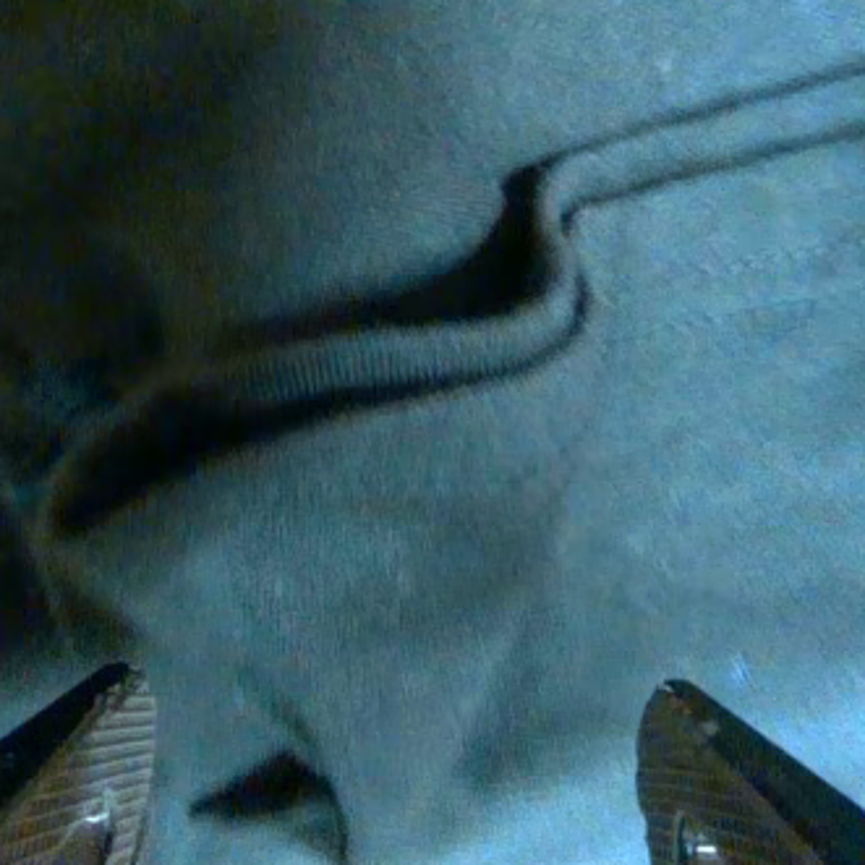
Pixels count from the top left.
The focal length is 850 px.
Q1. How far must the jaws travel forward to reach the level of the cloth at pixel (552,322)?
a) 0.036 m
b) 0.056 m
A1. a

Q2. For alignment with the cloth at pixel (552,322), how much vertical motion in the tool frame does the gripper need?
a) 0.033 m down
b) 0.033 m up
A2. b

Q3. Which way is the cloth at pixel (552,322) from the fingertips, left or right, and how far?
a) 0.021 m to the left
b) 0.021 m to the right
A3. b

